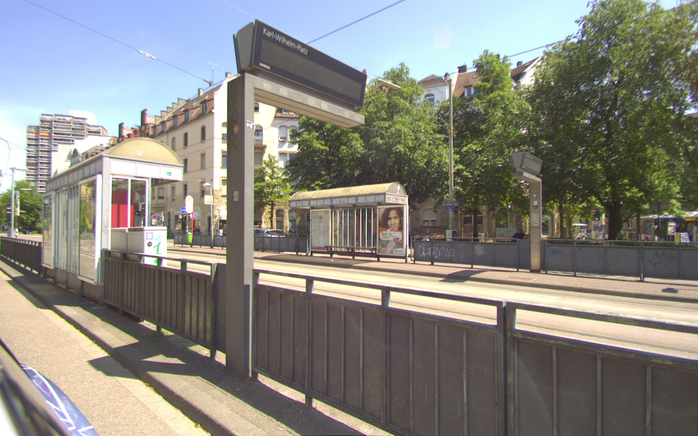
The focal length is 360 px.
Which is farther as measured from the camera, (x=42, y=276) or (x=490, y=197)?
(x=490, y=197)

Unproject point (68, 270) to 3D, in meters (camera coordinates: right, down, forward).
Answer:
(-5.94, 1.12, 7.83)

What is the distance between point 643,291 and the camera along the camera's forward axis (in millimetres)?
7475

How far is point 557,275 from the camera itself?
387 inches

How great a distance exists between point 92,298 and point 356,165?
68.3 feet

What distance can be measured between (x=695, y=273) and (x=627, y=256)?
4.14 feet

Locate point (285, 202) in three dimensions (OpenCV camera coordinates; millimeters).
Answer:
(-7368, -1692, 45615)

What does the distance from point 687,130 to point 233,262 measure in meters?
18.1

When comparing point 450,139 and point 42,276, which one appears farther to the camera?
point 450,139

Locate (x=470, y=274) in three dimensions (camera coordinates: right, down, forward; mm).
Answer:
(3528, 1570, 10074)

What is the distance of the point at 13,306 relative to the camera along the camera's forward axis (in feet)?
22.1

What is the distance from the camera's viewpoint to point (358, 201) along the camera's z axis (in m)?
13.2

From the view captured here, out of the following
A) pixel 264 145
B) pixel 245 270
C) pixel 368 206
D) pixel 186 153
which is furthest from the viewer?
pixel 186 153

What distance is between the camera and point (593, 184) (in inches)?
664

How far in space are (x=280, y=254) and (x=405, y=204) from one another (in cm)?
777

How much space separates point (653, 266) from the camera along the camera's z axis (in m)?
8.76

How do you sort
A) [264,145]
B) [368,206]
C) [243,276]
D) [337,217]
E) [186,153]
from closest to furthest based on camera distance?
1. [243,276]
2. [368,206]
3. [337,217]
4. [264,145]
5. [186,153]

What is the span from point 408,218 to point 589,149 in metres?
9.71

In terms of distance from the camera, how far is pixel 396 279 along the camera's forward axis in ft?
34.4

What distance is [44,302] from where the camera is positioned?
680 centimetres

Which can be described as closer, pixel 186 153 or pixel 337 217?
pixel 337 217

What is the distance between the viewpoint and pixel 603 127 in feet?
65.4

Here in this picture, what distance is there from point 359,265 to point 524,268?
16.8 feet
